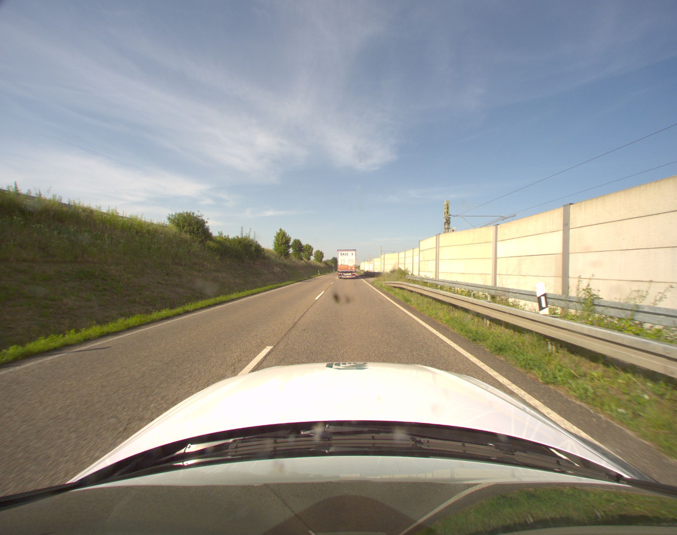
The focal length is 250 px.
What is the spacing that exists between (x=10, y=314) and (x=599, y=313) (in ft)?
44.7

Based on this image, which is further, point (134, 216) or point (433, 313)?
point (134, 216)

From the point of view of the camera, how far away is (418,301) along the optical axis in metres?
10.6

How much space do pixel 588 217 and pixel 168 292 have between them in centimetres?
1853

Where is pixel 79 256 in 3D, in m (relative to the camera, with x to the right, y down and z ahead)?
(-11.20, -0.38, 10.75)

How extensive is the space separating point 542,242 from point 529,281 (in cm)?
203

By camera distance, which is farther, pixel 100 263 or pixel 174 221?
pixel 174 221

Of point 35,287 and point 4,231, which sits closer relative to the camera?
point 35,287

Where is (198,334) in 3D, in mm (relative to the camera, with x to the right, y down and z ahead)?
(-3375, 1579, 5897)

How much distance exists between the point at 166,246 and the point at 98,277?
7.80 meters

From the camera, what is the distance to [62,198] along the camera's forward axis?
12.2m

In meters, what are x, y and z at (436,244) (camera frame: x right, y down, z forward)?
(7.56, -1.75, 20.47)

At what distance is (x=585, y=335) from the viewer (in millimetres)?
3394

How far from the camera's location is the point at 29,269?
847 centimetres

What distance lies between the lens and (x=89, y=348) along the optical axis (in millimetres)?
4899

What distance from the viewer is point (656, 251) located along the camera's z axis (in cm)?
758

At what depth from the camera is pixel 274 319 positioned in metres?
7.59

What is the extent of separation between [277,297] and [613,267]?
546 inches

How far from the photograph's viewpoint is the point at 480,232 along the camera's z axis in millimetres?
16729

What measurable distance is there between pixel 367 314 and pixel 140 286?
10495mm

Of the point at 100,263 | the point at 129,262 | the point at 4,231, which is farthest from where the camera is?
the point at 129,262

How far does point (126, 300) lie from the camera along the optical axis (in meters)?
9.97

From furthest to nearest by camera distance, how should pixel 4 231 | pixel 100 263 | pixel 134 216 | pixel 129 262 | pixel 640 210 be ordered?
pixel 134 216
pixel 129 262
pixel 100 263
pixel 4 231
pixel 640 210
